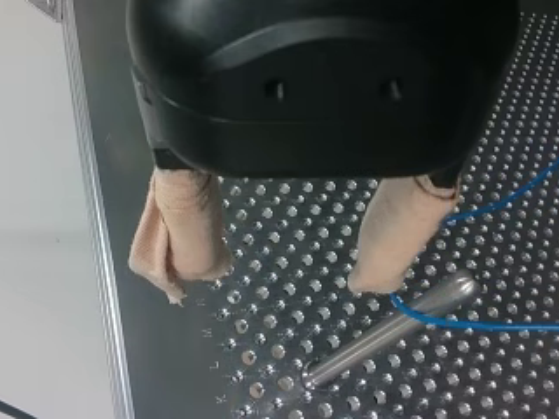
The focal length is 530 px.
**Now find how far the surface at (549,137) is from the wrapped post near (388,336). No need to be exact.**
390 millimeters

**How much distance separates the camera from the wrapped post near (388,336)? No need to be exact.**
257 millimeters

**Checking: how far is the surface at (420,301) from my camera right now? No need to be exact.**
225 millimeters

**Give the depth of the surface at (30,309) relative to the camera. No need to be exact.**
299 millimeters

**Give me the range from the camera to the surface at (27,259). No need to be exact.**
313 millimeters

